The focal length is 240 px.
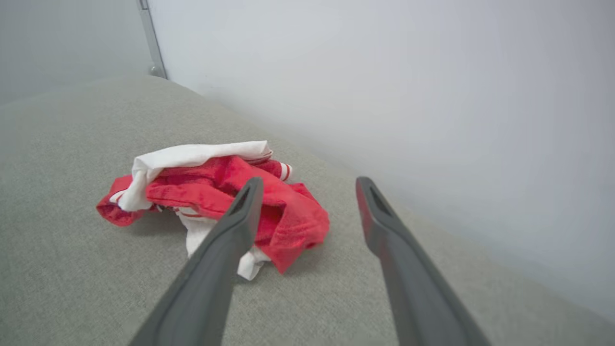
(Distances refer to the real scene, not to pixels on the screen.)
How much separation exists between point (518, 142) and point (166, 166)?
1.530ft

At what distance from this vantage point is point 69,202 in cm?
24.9

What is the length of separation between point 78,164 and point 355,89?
46.0 centimetres

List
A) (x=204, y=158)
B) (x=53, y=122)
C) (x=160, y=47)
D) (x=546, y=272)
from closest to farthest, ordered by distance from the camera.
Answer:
(x=204, y=158), (x=53, y=122), (x=546, y=272), (x=160, y=47)

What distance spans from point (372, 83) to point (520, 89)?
0.223 meters

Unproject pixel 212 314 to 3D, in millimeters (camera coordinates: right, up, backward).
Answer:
(-25, -38, -60)

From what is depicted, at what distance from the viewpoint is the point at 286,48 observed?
523 mm

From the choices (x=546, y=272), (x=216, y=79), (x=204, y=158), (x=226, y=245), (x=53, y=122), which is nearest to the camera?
(x=226, y=245)

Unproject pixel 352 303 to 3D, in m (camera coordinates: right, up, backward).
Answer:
(0.042, -0.119, -0.208)

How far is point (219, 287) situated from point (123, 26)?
1.023 m

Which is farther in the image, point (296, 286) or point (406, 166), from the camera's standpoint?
point (406, 166)

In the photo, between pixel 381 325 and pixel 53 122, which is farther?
pixel 53 122

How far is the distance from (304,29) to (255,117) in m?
0.294

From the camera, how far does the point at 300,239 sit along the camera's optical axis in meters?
0.176

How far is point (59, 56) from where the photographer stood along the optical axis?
2.110 ft

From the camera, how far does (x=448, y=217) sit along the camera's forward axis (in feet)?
1.553

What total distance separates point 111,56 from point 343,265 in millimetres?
983

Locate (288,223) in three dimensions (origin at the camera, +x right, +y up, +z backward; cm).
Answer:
(-1.3, -3.9, -17.1)

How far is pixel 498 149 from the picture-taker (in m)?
0.368

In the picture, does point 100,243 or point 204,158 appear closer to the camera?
point 204,158

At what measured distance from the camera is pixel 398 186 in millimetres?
510

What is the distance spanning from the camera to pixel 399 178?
1.641 feet

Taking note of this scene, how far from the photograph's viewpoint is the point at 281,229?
0.169 m
